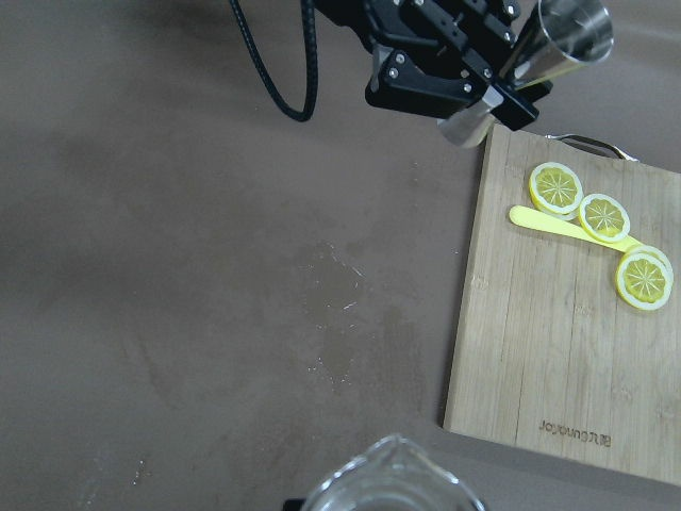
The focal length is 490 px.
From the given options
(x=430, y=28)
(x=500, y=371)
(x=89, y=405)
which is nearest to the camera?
(x=430, y=28)

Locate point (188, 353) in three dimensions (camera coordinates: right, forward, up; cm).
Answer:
(-13.9, 44.8, -9.1)

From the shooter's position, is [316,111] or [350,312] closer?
[350,312]

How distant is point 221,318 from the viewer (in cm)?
46.1

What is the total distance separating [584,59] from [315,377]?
1.082 ft

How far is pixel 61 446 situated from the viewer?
0.413 m

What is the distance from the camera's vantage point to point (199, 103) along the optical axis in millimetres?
522

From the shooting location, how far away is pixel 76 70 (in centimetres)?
51.5

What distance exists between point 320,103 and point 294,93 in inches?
1.24

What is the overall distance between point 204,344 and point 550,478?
1.130 ft

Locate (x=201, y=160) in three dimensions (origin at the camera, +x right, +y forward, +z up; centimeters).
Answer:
(-14.4, 50.4, 9.6)

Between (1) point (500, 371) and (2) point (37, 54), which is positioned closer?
(1) point (500, 371)

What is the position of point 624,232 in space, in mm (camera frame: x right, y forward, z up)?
(294, 512, 22)

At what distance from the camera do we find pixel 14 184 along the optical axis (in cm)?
47.2

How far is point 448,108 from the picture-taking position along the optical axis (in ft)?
1.005

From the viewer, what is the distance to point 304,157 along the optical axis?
521 millimetres

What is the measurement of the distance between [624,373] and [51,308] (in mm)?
542

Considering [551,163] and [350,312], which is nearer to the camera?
[350,312]

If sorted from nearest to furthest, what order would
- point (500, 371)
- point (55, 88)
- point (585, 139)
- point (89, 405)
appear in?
1. point (89, 405)
2. point (500, 371)
3. point (55, 88)
4. point (585, 139)

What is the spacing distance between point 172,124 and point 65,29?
16.3 cm

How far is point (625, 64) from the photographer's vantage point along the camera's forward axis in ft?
2.012

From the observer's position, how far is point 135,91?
51.7 cm

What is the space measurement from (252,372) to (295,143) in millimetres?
240
